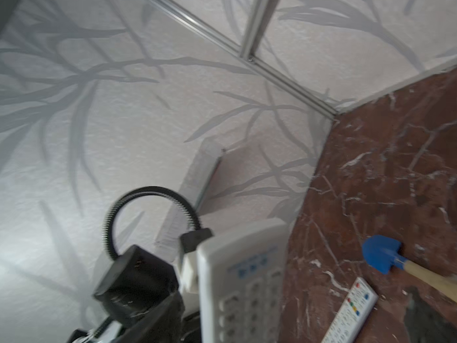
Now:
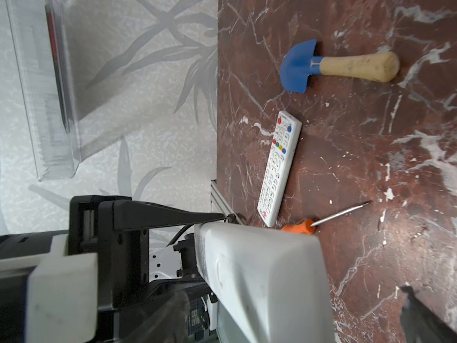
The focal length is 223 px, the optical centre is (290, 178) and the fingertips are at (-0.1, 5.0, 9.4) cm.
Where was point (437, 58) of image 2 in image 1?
out of view
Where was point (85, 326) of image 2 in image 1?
out of view
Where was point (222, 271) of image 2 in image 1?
out of view
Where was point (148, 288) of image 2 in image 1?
out of view
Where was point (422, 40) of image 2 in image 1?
out of view
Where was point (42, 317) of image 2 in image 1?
out of view
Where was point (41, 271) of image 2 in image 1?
out of view
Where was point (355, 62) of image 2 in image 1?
[436, 279]
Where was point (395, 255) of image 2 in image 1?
out of view
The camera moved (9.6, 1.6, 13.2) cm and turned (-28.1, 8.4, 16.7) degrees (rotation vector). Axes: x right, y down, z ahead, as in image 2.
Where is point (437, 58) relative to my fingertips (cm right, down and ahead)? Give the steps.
Match in image 1: out of view, so can't triangulate
Estimated depth ~ 17.2 cm
Right of the camera ~ 11.4 cm
Down from the camera ~ -8.7 cm
Offset = (right, down, depth) - fingertips = (11.4, -8.7, 17.2) - (-0.1, 5.0, 9.4) = (11.5, -13.7, 7.8) cm
Between the fingers? no
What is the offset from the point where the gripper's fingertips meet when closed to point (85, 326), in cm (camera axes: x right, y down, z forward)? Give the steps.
Match in image 1: out of view, so can't triangulate
Estimated depth ~ 9.3 cm
Right of the camera ~ -8.6 cm
Down from the camera ~ 5.8 cm
Offset = (right, down, depth) - fingertips = (-8.6, 5.8, 9.3) - (-0.1, 5.0, 9.4) = (-8.5, 0.8, -0.1) cm
Between the fingers? no
